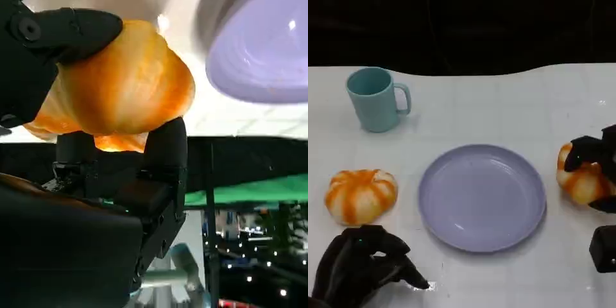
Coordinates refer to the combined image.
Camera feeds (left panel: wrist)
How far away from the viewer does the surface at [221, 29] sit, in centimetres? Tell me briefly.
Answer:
The surface at [221, 29] sits 14.2 cm from the camera.
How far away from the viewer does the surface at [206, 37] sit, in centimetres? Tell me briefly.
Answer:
The surface at [206, 37] sits 19.1 cm from the camera.
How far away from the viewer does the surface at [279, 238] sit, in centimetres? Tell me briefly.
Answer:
The surface at [279, 238] sits 427.0 cm from the camera.
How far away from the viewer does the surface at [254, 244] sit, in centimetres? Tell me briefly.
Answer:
The surface at [254, 244] sits 440.1 cm from the camera.
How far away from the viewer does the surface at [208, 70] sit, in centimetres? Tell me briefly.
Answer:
The surface at [208, 70] sits 18.2 cm from the camera.
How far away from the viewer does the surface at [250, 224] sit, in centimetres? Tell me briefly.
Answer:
The surface at [250, 224] sits 446.0 cm from the camera.
